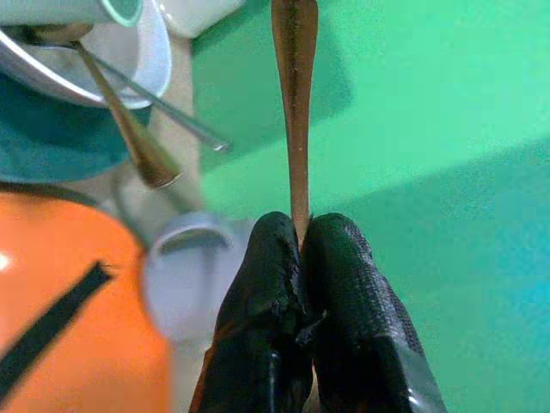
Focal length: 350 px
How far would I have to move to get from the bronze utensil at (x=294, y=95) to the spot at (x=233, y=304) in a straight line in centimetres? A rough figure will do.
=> 6 cm.
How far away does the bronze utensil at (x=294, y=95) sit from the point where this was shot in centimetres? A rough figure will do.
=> 9 cm.
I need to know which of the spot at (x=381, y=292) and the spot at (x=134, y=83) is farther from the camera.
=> The spot at (x=134, y=83).
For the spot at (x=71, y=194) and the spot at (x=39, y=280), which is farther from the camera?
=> The spot at (x=71, y=194).
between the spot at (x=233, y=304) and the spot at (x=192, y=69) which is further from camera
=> The spot at (x=192, y=69).
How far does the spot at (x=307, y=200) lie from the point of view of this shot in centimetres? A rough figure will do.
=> 10 cm.
